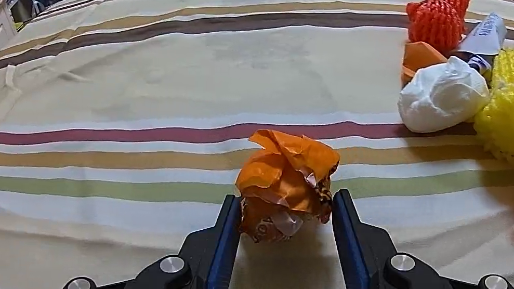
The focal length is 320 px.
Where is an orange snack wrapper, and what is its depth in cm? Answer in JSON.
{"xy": [282, 182], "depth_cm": 11.4}
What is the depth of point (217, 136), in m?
0.18
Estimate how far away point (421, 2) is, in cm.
23.5
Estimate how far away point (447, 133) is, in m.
0.18
